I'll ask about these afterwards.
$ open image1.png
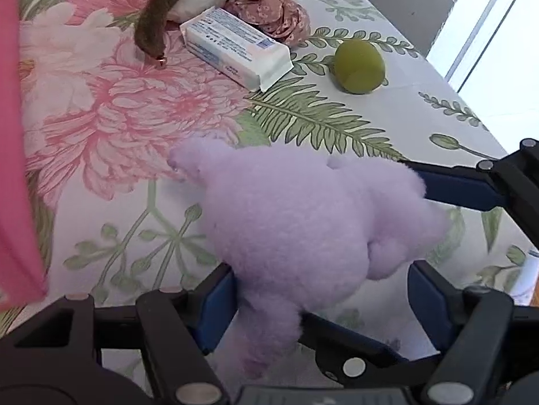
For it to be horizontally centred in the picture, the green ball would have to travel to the left.
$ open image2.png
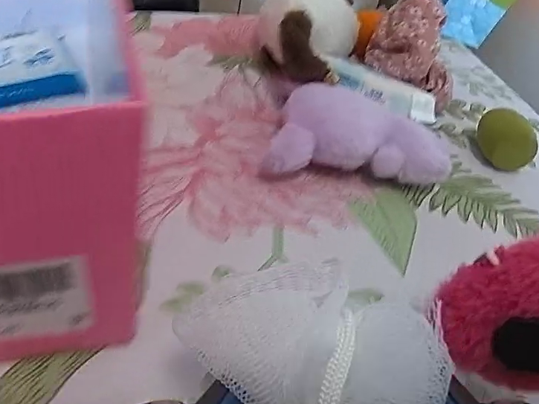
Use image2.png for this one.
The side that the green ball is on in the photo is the right.
